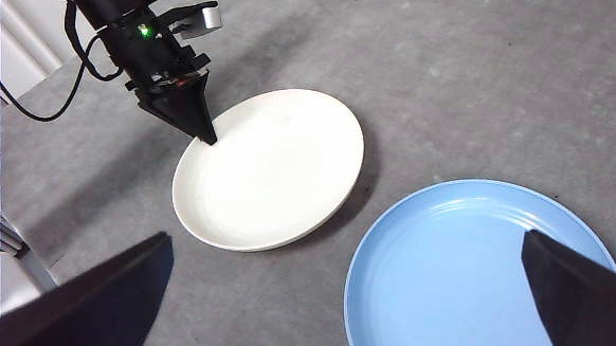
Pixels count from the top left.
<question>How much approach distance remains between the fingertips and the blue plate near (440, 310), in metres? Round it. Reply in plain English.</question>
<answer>The blue plate near (440, 310) lies ahead of the gripper tips, along the gripper axis, by 0.19 m.</answer>
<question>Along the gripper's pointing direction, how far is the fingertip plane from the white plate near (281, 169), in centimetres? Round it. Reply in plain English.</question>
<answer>Ignoring sideways offset, the white plate near (281, 169) is ahead of the fingertips along the gripper's axis by 34 cm.</answer>
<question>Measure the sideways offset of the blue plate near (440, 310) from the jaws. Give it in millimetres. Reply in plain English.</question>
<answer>For the fingers to line up with the blue plate near (440, 310), the hand should shift 71 mm right.</answer>
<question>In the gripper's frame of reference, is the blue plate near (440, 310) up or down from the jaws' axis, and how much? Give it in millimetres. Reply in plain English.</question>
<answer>The TCP, moving up or down in the end effector's frame to center on the blue plate near (440, 310), needs to go 188 mm down.</answer>
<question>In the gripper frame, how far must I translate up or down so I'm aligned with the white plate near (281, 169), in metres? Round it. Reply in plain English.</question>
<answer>The up/down offset of the white plate near (281, 169) from the tool axis, in the gripper's own frame, is 0.14 m down.</answer>
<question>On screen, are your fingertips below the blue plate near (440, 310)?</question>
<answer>No.</answer>
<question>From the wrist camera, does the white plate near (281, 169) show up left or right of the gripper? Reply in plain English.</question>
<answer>The white plate near (281, 169) is positioned to the gripper's left.</answer>
